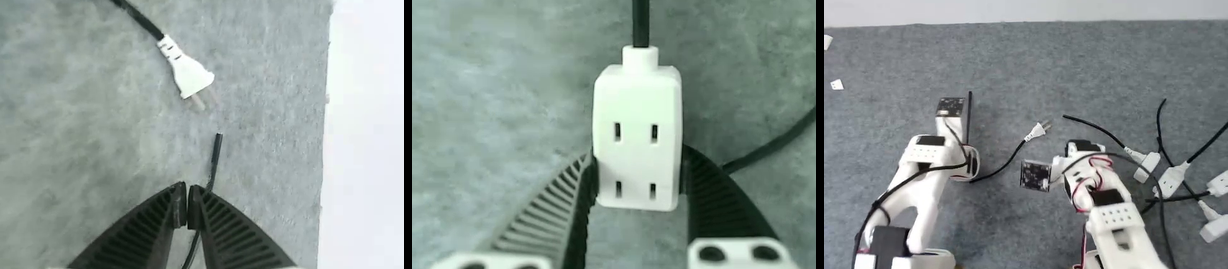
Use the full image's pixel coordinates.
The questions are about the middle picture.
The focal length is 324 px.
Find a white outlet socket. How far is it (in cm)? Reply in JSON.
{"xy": [637, 129], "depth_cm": 10.8}
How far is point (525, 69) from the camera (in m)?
0.12
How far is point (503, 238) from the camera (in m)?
0.08
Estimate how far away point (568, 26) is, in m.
0.12
